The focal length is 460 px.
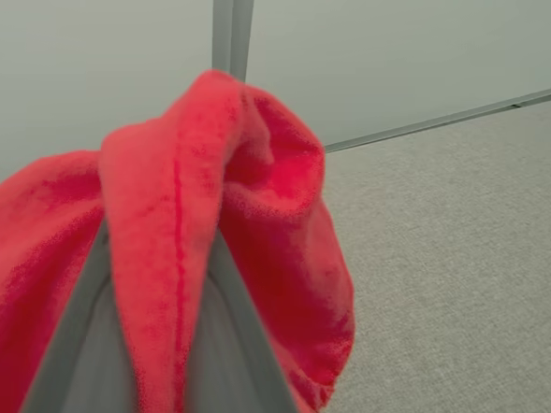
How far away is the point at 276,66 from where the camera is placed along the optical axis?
68.7cm

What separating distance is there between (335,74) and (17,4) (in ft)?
1.640

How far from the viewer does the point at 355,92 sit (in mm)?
812

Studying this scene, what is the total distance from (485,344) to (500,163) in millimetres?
204

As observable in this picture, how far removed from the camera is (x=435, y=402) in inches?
11.78

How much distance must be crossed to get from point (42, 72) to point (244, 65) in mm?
290

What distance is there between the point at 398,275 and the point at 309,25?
435 millimetres

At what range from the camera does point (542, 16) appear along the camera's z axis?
920mm

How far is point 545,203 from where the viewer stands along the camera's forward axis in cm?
43.6

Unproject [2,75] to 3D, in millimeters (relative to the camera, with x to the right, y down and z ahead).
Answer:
(-307, -149, 455)

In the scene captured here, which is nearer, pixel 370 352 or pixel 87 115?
pixel 370 352

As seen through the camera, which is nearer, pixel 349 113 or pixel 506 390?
pixel 506 390

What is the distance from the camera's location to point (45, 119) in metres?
0.523

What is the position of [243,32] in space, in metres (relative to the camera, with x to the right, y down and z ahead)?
(-0.039, -0.238, 0.614)

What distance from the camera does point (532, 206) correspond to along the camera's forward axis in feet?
1.417

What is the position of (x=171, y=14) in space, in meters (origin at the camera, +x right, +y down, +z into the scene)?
(-0.120, -0.234, 0.525)

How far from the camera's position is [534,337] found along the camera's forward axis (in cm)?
34.1

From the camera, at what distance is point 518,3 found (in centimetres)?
86.1

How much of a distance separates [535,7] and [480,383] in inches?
31.82

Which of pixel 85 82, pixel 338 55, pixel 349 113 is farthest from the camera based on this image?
pixel 349 113

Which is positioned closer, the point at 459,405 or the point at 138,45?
the point at 459,405

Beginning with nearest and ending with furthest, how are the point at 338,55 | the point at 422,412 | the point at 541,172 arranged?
the point at 422,412, the point at 541,172, the point at 338,55

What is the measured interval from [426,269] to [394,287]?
31 millimetres
